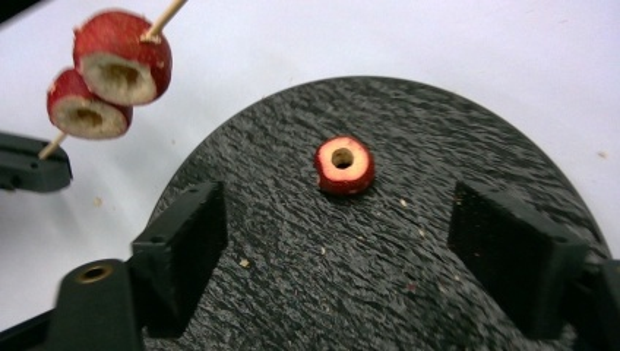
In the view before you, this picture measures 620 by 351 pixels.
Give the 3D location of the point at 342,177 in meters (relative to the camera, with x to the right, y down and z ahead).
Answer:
(0.016, 0.001, 0.153)

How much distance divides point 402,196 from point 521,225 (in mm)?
91

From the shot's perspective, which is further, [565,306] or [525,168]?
[525,168]

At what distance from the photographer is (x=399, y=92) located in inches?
7.00

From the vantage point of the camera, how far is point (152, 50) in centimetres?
11.5

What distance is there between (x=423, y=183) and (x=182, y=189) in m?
0.129

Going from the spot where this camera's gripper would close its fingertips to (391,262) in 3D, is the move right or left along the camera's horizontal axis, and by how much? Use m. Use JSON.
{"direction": "right", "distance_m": 0.030}

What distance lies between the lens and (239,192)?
17.7cm

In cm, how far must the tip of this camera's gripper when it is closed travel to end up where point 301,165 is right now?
6.9

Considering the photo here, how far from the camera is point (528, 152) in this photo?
149 millimetres

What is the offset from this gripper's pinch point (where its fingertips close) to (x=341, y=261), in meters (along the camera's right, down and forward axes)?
(0.007, 0.035, 0.042)

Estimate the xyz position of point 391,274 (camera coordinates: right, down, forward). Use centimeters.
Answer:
(3.8, 4.6, 14.8)

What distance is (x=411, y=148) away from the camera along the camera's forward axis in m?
0.169

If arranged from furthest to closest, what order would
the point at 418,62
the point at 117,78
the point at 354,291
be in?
the point at 418,62 > the point at 354,291 > the point at 117,78

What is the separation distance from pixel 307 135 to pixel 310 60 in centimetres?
7.6

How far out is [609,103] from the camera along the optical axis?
0.577 feet

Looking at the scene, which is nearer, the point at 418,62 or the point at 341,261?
the point at 341,261

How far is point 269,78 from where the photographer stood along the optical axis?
23.0 centimetres

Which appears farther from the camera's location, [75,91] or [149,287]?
[75,91]

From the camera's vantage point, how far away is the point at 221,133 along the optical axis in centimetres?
18.6

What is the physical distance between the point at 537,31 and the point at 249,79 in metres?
0.196

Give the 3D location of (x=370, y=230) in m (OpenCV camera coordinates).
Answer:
(0.031, 0.028, 0.158)

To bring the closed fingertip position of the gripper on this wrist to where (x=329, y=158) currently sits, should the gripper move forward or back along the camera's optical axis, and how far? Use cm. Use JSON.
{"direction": "forward", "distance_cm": 4.5}

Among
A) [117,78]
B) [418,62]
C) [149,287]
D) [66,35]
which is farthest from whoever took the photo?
[66,35]

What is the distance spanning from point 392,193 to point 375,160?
0.069 feet

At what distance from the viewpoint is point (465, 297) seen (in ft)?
0.448

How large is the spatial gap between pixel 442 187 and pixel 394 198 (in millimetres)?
24
